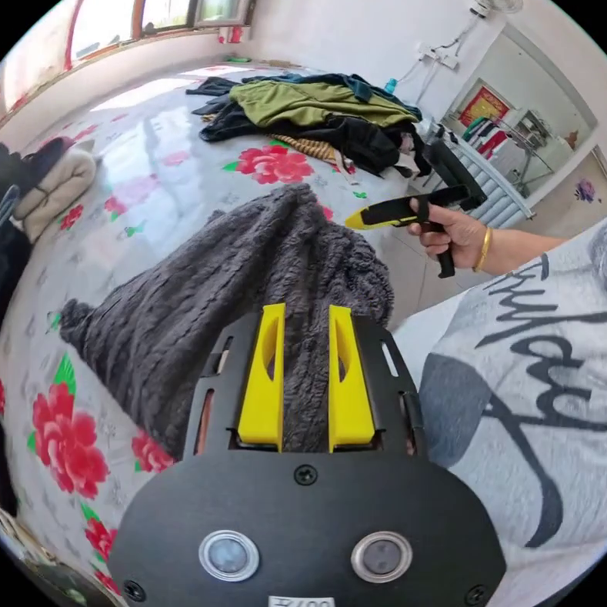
distant one of the surface at x=234, y=157, the surface at x=154, y=468 ... The surface at x=234, y=157.
the surface at x=458, y=219 camera range ... 223 mm.
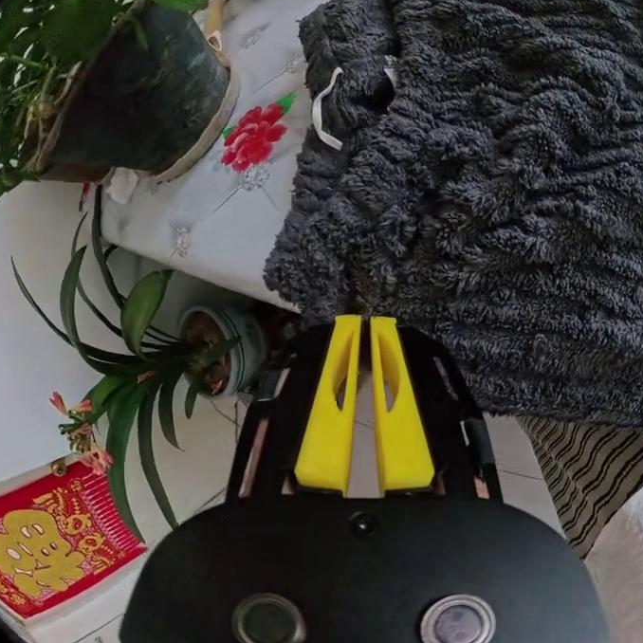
distant one of the surface at x=410, y=488, the surface at x=252, y=221 ... The surface at x=252, y=221.
the surface at x=192, y=155 camera range ... 216 mm.
